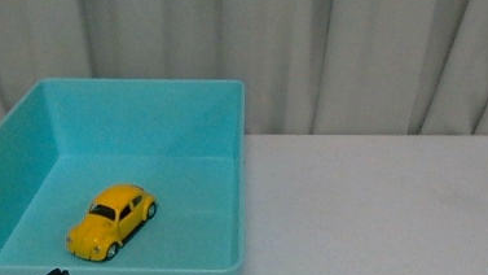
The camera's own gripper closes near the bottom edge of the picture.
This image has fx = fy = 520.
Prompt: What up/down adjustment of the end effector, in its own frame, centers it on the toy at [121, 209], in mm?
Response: 198 mm down.

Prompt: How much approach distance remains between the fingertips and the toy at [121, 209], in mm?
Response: Approximately 305 mm.

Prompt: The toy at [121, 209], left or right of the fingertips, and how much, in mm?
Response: 103 mm left.

